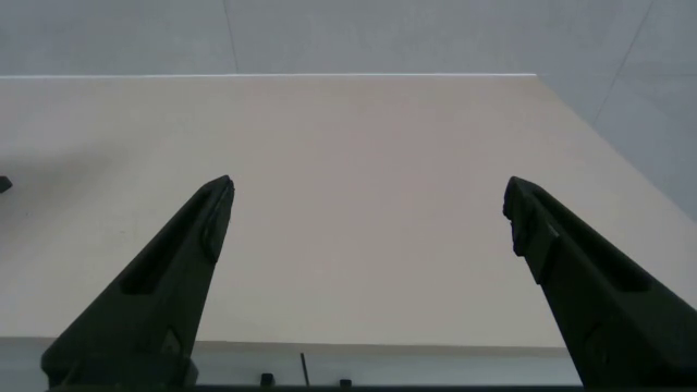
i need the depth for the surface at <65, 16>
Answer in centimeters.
67.3
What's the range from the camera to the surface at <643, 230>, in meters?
0.384
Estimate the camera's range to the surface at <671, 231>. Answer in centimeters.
38.3
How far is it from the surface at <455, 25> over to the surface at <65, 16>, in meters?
0.741
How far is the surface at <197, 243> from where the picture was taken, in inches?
3.5
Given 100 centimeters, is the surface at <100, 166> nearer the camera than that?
yes
